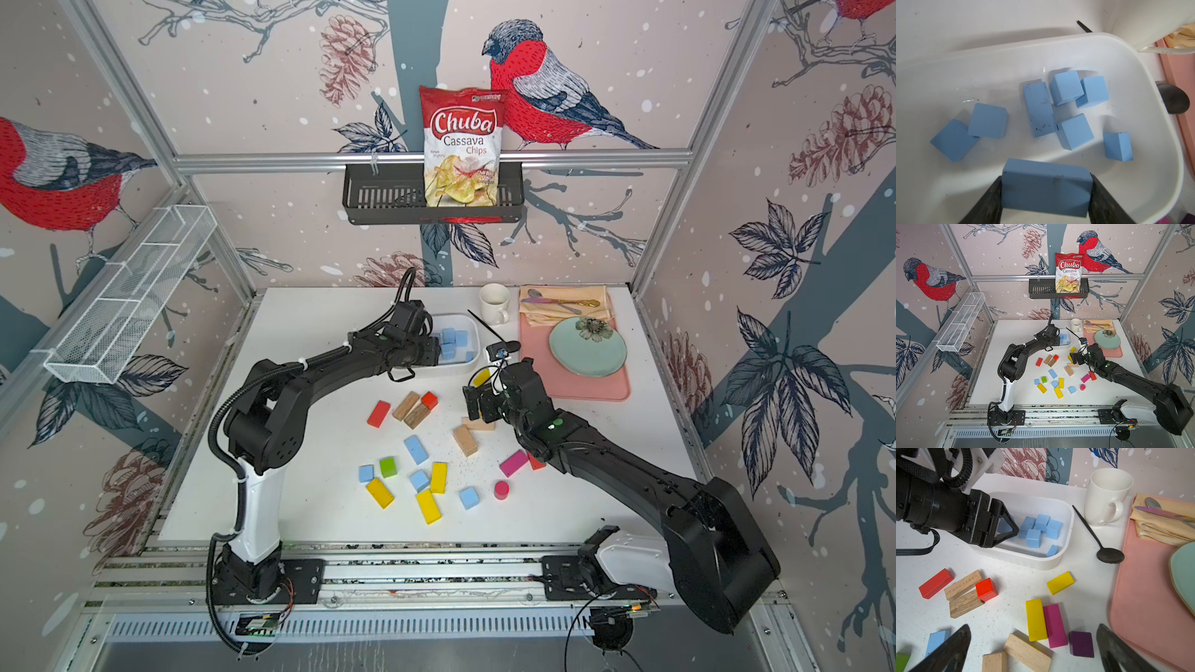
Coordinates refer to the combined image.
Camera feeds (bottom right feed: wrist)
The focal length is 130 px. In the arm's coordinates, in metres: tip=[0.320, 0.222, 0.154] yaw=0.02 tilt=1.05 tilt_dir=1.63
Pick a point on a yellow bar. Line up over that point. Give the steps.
Yellow bar: pixel (1035, 618)
Spot straight below the gripper: (1038, 639)
Offset right in the picture ≈ -0.004 m
Offset up in the picture ≈ 0.027 m
Picture right, in the arm's axes = (cos(yaw), sin(yaw)) = (cos(0.02), sin(0.02)) = (1.000, 0.020)
Picture up, in the arm's axes = (-sin(yaw), cos(yaw)) = (-0.020, 1.000)
Move = offset right × picture right + offset up × picture up = -0.004 × (1.000, 0.020) + 0.027 × (-0.020, 1.000) = (-0.005, 0.027) m
New position = tip + move = (0.320, 0.222) + (-0.005, 0.027) = (0.315, 0.249) m
Length of the move = √((-0.005)² + 0.027²) = 0.027 m
Lined up already (within 0.02 m)? 0.027 ≥ 0.02, so no
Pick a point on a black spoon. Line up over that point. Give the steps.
Black spoon: pixel (1107, 556)
Spot straight below the gripper: (1038, 639)
Offset right in the picture ≈ 0.145 m
Offset up in the picture ≈ 0.140 m
Picture right, in the arm's axes = (cos(yaw), sin(yaw)) = (cos(0.02), sin(0.02)) = (1.000, 0.020)
Picture up, in the arm's axes = (-sin(yaw), cos(yaw)) = (-0.020, 1.000)
Move = offset right × picture right + offset up × picture up = 0.145 × (1.000, 0.020) + 0.140 × (-0.020, 1.000) = (0.142, 0.143) m
New position = tip + move = (0.320, 0.222) + (0.142, 0.143) = (0.462, 0.365) m
Length of the move = √(0.142² + 0.143²) = 0.202 m
Lined up already (within 0.02 m)? 0.202 ≥ 0.02, so no
